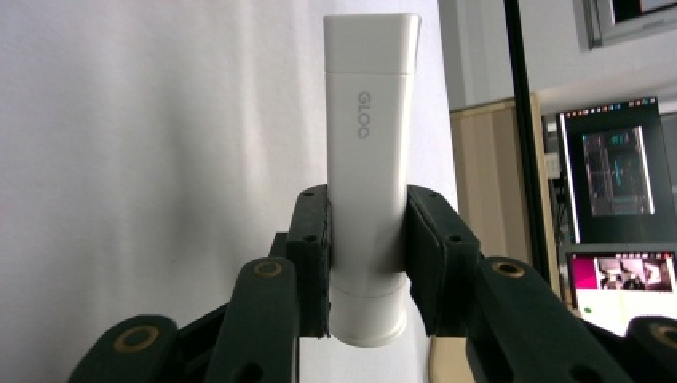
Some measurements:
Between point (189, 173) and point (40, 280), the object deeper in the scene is point (189, 173).
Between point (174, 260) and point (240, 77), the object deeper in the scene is point (240, 77).
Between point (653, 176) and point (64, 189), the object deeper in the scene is point (653, 176).
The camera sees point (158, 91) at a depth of 99 millimetres.
